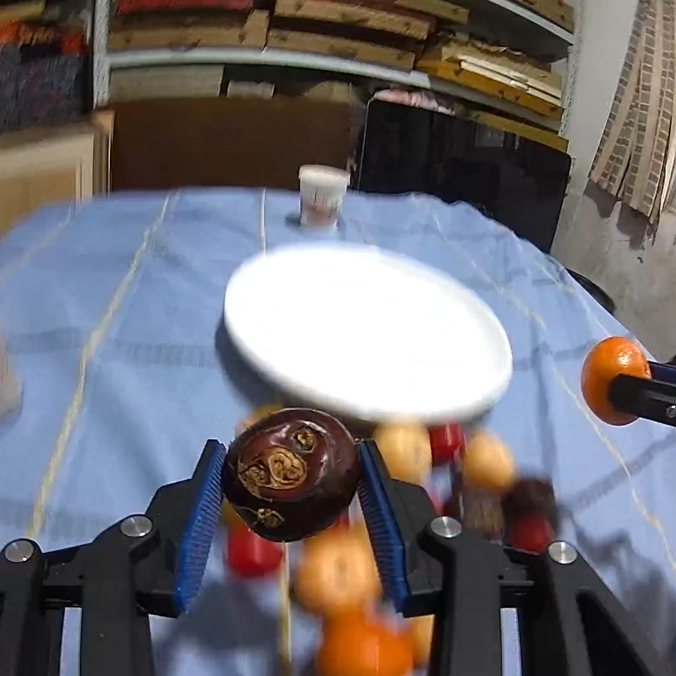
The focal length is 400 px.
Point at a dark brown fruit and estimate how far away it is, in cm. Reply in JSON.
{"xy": [293, 468], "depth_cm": 10.5}
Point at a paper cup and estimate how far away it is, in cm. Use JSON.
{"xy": [322, 186], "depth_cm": 51.0}
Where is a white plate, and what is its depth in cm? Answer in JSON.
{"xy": [368, 333], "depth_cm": 36.0}
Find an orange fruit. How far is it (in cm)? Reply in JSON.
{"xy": [361, 659], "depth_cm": 12.7}
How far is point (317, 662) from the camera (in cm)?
13.7
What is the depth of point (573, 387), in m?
0.34
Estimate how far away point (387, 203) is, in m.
0.70
